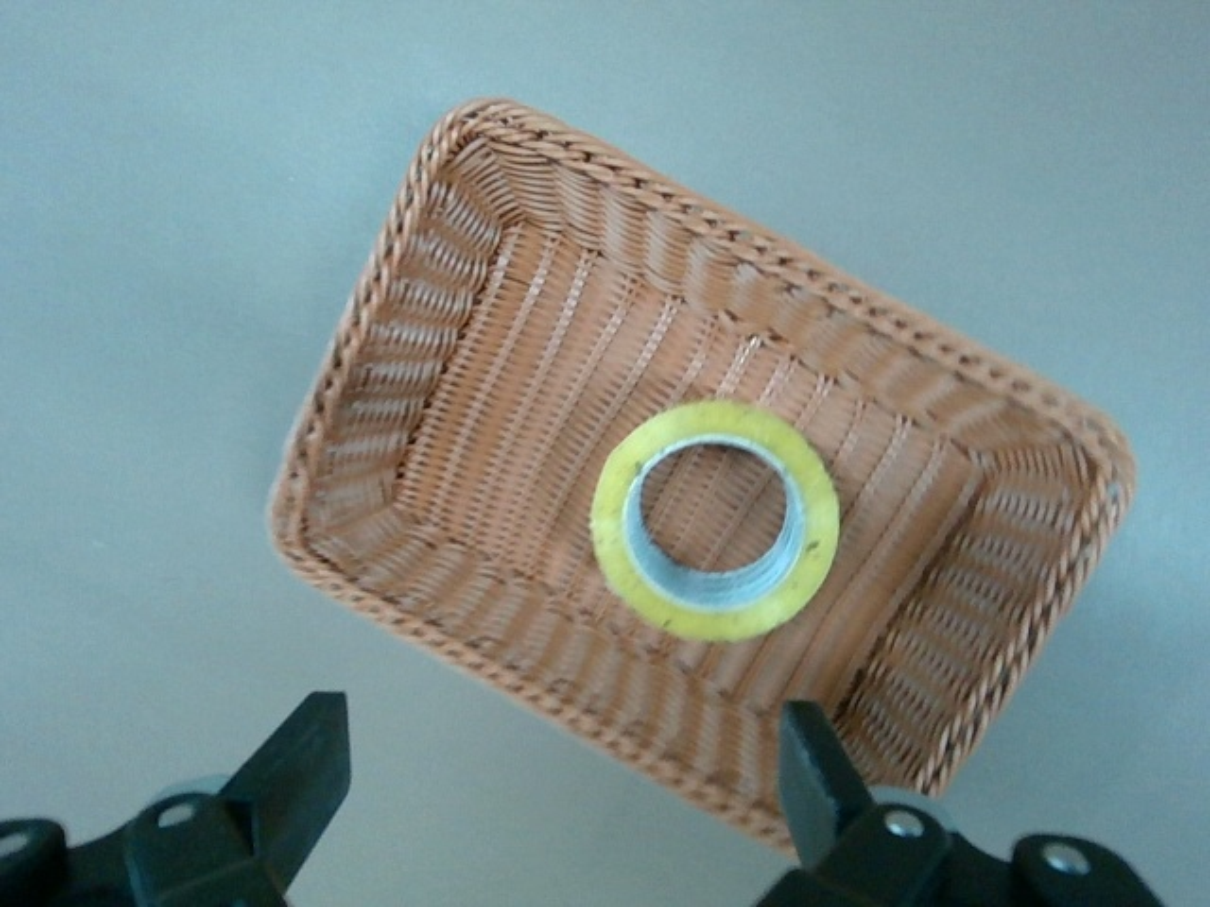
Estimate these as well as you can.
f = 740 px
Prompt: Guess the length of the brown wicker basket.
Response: 34.1 cm

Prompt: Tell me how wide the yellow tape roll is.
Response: 11.1 cm

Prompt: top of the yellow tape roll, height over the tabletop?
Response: 5.8 cm

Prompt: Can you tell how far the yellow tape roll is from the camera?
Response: 33.8 cm

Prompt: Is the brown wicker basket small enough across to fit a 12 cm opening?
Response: no

